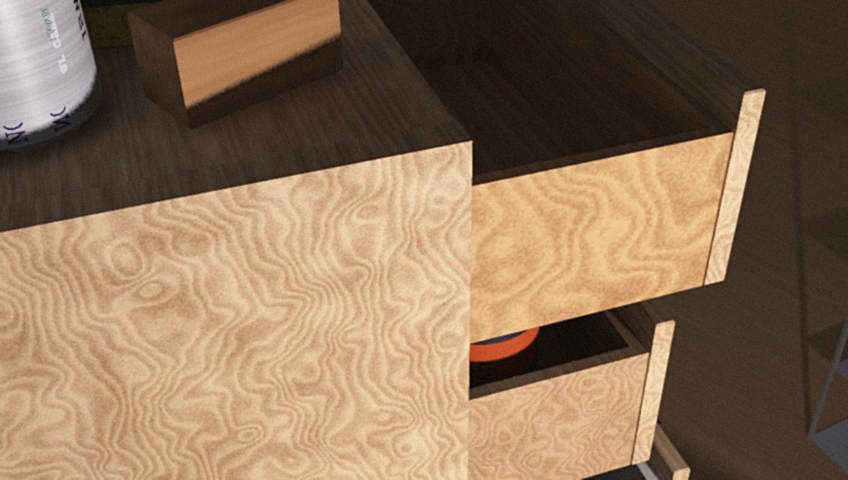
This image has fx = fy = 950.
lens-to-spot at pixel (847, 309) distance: 2348 mm
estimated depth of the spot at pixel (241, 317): 395 mm
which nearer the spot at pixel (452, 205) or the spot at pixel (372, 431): the spot at pixel (452, 205)
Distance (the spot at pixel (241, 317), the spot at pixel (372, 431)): 104 mm
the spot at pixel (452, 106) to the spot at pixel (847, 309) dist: 1973 mm
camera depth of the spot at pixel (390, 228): 394 mm
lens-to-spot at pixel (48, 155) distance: 380 mm
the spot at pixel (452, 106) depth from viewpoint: 684 mm
